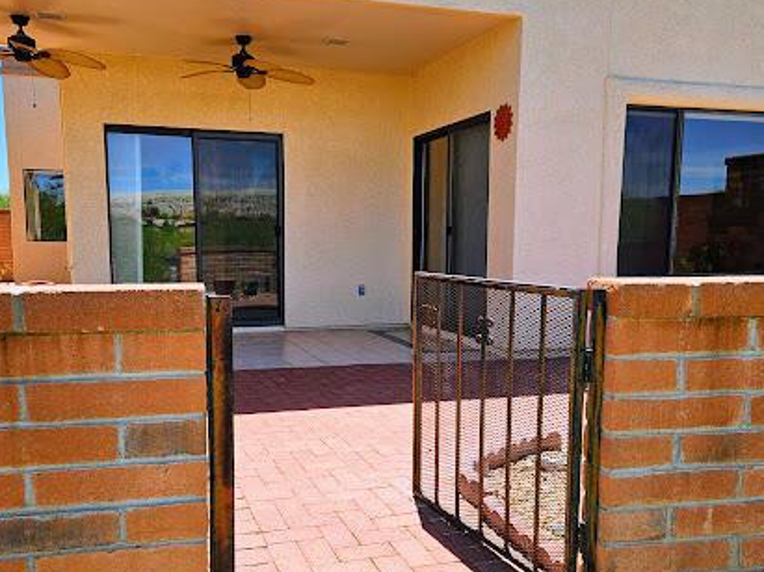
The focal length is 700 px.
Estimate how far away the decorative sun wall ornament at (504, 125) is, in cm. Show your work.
Endpoints: (503, 103), (502, 142)
Real span ≈ 33.2 cm
Span in pixels = √((503 − 502)² + (142 − 103)²) = 39 px
Depth = focal length × real span ÷ span in pixels = 700 × 33.2 ÷ 39 = 595.9 cm
